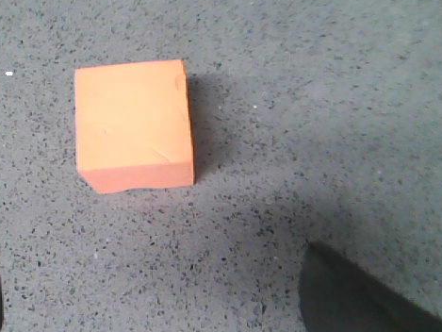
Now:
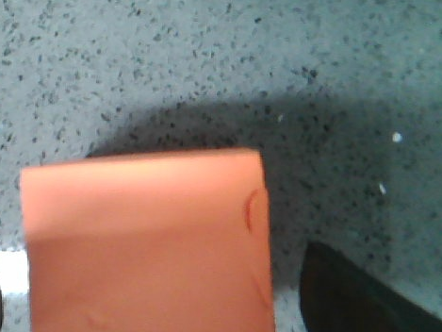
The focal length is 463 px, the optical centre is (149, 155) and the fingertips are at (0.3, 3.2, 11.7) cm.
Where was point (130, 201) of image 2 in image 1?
[124, 80]
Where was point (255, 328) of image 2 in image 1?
[180, 130]
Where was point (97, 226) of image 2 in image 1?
[109, 91]
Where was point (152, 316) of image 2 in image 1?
[133, 128]
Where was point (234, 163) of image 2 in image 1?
[170, 64]
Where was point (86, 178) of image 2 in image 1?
[104, 72]
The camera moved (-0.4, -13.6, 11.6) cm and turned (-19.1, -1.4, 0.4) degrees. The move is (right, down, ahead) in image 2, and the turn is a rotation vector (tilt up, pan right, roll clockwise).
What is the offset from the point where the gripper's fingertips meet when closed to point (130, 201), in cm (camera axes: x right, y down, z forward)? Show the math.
Match in image 1: (124, 80)
Lens distortion: small
With the camera's turn undone = (124, 80) rotated by (19.1, 1.4, -0.4) degrees = (132, -94)
Disparity in y = -94 − 201 = -295 px
Pixels from centre = -94 − 155 = -249 px
Depth = (focal length × move down − pixels from centre × move ahead) ÷ disparity = (463 × (-13.6) − (-249) × 11.6) ÷ (-295) = (-6296.8 − (-2888.4)) ÷ (-295) = -3408.4 ÷ (-295) = 11.6 cm
Right of the camera = (x − centre x) × depth ÷ focal length = (130 − 149) × 11.6 ÷ 463 = -0.5 cm
Down from the camera = (y − centre y) × depth ÷ focal length = (201 − 155) × 11.6 ÷ 463 = 1.2 cm
From the fingertips = (right, down, depth) − fingertips = (-0.5, 1.2, 11.6) − (0.3, 3.2, 11.7) = (-0.8, -2.0, -0.1) cm
Is that point where the fingertips would close? no
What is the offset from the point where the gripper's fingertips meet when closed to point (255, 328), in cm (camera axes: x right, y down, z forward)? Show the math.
Match in image 1: (180, 130)
Lens distortion: small
With the camera's turn undone = (180, 130) rotated by (19.1, 1.4, -0.4) degrees = (194, -34)
Disparity in y = -34 − 328 = -362 px
Pixels from centre = -34 − 155 = -189 px
Depth = (focal length × move down − pixels from centre × move ahead) ÷ disparity = (463 × (-13.6) − (-189) × 11.6) ÷ (-362) = (-6296.8 − (-2192.4)) ÷ (-362) = -4104.4 ÷ (-362) = 11.3 cm
Right of the camera = (x − centre x) × depth ÷ focal length = (255 − 149) × 11.3 ÷ 463 = 2.6 cm
Down from the camera = (y − centre y) × depth ÷ focal length = (328 − 155) × 11.3 ÷ 463 = 4.2 cm
From the fingertips = (right, down, depth) − fingertips = (2.6, 4.2, 11.3) − (0.3, 3.2, 11.7) = (2.3, 1.0, -0.4) cm
Is that point where the fingertips would close? maybe
